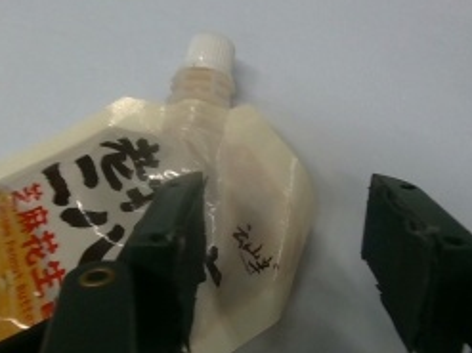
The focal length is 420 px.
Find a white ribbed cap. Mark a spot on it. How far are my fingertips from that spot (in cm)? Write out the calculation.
Where the fingertips would meet: pixel (276, 212), depth ≈ 11.2 cm
White ribbed cap: pixel (213, 50), depth ≈ 13.9 cm
Ahead = object depth - fingertip depth = 13.9 - 11.2 = 2.7 cm
Right of the fingertips ≈ -1.9 cm
Down from the fingertips ≈ -5.3 cm
Distance = √(ahead² + right² + down²) = √(2.7² + (-1.9)² + (-5.3)²) = 6.2 cm
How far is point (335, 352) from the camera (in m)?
0.107
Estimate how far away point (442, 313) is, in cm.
7.2
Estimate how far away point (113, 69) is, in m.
0.166
